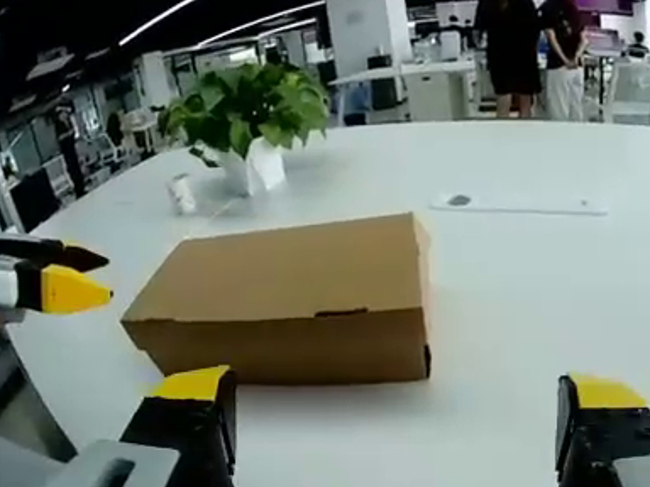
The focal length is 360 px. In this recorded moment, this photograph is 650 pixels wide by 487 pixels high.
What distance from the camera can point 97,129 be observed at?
482.4 centimetres

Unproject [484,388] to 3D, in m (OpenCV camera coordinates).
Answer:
(0.130, 0.127, 0.266)

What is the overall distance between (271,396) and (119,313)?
0.329 m

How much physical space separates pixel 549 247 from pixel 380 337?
28.3cm

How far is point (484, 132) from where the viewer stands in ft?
2.860

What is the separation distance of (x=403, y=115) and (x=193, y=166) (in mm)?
3502

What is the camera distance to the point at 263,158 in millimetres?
778

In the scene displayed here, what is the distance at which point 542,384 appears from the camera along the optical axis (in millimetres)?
246

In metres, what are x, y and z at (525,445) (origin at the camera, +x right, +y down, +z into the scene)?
(0.139, 0.158, 0.206)

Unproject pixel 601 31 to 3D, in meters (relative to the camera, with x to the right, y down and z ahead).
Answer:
(2.425, -1.918, 2.071)

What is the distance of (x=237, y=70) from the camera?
614mm

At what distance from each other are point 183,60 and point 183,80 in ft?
1.285

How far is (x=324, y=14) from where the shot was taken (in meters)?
4.889

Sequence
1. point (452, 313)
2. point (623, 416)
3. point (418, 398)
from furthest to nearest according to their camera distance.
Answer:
point (452, 313)
point (418, 398)
point (623, 416)

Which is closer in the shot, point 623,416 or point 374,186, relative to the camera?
point 623,416

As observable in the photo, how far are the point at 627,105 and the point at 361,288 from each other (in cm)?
258.4

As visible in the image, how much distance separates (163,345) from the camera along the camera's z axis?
13.01 inches

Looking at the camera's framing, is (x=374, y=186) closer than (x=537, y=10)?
Yes

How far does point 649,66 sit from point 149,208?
2.852 m

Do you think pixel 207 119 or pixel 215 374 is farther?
pixel 207 119

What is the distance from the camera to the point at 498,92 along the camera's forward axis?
2382 mm

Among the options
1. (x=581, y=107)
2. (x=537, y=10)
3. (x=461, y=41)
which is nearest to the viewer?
(x=537, y=10)

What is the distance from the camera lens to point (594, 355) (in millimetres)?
245
